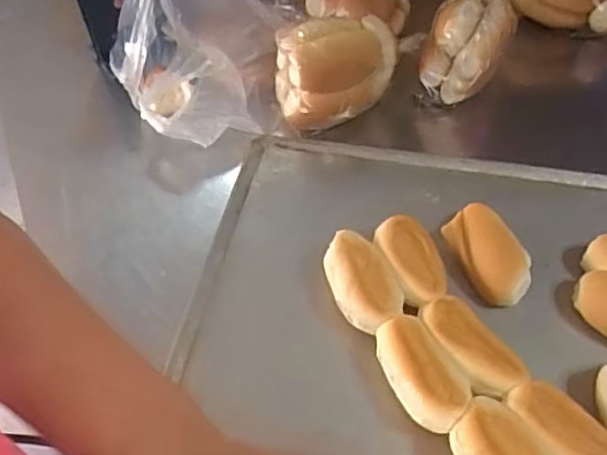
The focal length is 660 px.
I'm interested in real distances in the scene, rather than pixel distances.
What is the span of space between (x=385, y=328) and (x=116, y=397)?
0.239m

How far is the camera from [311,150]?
610 mm

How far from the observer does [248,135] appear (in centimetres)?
63.6

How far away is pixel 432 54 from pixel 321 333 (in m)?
0.303

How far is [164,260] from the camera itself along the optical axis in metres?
0.548

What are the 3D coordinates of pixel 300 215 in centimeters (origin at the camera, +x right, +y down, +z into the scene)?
(-0.3, -1.0, 56.3)

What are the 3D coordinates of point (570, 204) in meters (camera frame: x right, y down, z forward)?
(0.228, -0.020, 0.560)

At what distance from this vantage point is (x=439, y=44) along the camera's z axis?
0.616m

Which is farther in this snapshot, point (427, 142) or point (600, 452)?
point (427, 142)

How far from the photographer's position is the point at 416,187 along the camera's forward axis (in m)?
0.580

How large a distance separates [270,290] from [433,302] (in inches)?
5.11

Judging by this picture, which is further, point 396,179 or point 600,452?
point 396,179

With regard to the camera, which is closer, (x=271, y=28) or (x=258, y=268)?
(x=258, y=268)

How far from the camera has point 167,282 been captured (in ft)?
1.763

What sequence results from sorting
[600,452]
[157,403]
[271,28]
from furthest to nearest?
[271,28]
[600,452]
[157,403]

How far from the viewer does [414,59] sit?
0.681 meters

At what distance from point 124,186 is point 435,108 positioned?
312 mm

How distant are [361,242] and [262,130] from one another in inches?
7.58

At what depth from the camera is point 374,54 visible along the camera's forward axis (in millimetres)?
595

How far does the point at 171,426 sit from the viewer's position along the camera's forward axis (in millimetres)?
262

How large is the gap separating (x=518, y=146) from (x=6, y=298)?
562 millimetres

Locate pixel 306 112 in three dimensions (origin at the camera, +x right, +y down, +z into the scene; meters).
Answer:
(0.003, -0.108, 0.614)

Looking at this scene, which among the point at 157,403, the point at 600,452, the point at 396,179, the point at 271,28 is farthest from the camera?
the point at 271,28
